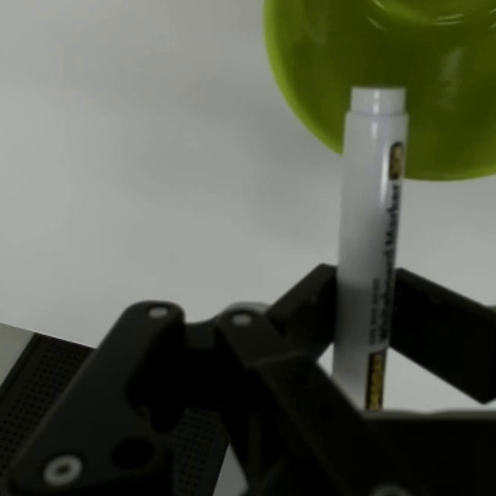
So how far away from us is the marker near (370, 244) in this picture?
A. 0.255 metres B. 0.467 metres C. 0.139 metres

C

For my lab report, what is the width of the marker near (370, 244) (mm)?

14 millimetres

